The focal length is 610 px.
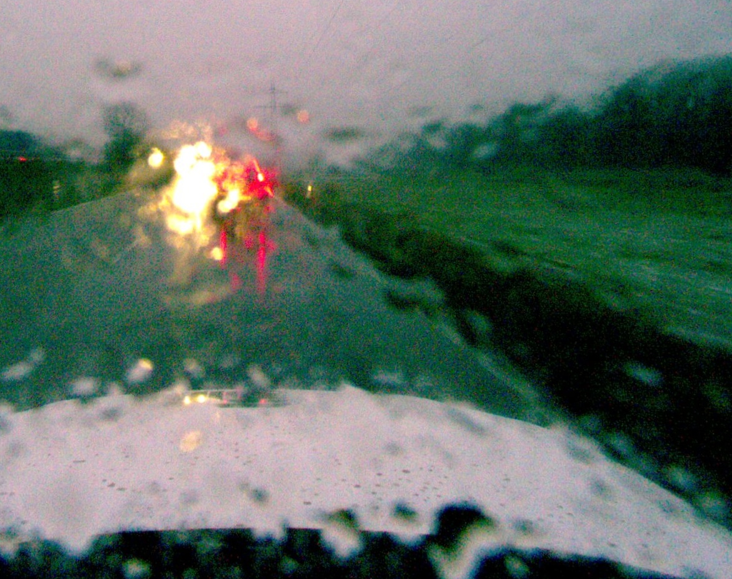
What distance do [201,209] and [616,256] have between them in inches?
766

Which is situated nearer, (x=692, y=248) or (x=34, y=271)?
(x=34, y=271)

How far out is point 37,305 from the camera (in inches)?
243

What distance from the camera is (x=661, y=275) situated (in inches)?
974

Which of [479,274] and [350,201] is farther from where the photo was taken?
[350,201]

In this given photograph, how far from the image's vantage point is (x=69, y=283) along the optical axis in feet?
24.5

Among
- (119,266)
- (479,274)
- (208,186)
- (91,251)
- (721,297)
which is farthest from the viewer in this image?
(721,297)

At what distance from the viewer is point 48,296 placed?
6.69 metres

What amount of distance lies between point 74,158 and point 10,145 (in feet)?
151

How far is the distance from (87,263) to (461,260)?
5473 mm

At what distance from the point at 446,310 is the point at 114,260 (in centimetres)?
541

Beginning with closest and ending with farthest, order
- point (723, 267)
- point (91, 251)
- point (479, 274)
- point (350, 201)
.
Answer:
point (479, 274), point (91, 251), point (350, 201), point (723, 267)

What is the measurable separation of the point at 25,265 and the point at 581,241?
3020 centimetres

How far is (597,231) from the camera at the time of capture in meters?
38.2

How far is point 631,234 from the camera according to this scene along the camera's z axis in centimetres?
3648

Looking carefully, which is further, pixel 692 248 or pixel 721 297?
pixel 692 248

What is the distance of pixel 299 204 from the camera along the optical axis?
68.6ft

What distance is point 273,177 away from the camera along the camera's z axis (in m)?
16.9

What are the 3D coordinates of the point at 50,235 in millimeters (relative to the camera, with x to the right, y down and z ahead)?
(-6747, -1002, 11975)

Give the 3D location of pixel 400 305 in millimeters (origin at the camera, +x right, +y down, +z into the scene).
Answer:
(305, 137, 7046)

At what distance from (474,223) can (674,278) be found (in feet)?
64.7

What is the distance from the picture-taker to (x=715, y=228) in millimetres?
38754

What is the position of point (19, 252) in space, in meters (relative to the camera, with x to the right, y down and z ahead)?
(-6.13, -0.53, 9.84)
